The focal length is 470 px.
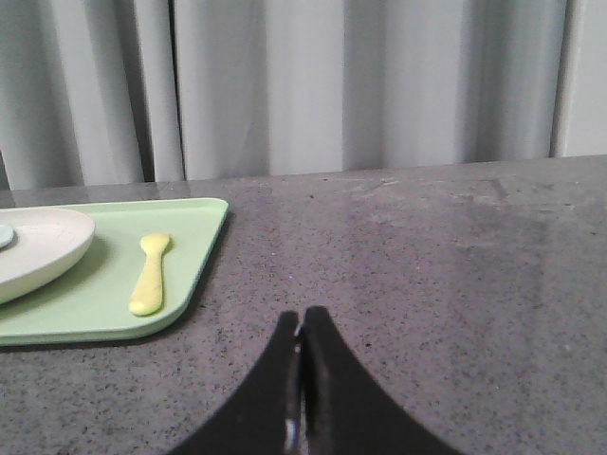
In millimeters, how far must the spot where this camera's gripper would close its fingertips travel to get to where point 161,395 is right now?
171

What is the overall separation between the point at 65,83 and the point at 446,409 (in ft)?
2.084

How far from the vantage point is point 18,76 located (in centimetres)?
64.4

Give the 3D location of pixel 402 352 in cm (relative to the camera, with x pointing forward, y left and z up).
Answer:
(27.7, -6.0, -8.0)

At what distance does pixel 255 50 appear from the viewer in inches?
24.91

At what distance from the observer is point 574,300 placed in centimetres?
31.6

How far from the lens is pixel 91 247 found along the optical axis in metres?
0.453

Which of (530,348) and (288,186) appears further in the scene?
(288,186)

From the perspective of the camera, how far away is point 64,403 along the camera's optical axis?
10.01 inches

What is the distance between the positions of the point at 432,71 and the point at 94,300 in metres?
0.506

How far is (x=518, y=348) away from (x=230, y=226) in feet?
0.992

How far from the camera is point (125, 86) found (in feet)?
2.141

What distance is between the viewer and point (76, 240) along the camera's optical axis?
44.8cm

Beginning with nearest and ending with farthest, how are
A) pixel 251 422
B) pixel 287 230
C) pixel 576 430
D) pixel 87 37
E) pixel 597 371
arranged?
pixel 251 422 → pixel 576 430 → pixel 597 371 → pixel 287 230 → pixel 87 37

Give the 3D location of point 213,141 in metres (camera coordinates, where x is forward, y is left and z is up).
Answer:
(0.668, 0.124, 0.107)

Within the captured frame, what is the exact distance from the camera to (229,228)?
48.2 centimetres

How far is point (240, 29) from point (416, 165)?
1.017ft

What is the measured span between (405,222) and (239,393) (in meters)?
0.408

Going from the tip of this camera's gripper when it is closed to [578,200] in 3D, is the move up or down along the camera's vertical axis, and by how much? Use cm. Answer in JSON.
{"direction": "up", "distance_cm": 4.9}

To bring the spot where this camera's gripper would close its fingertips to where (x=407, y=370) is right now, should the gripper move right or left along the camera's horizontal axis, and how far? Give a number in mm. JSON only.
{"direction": "right", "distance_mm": 56}

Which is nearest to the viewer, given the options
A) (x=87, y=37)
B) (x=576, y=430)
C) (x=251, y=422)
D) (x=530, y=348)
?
(x=251, y=422)

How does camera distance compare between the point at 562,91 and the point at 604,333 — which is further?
the point at 562,91

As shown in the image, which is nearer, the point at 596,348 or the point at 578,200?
the point at 596,348

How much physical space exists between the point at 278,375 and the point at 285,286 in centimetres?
27.9

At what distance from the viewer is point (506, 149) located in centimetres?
67.4

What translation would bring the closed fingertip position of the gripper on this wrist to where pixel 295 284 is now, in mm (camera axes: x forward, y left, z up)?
(244, 7, -21)

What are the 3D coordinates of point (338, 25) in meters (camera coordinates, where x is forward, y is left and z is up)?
(0.608, -0.048, 0.248)
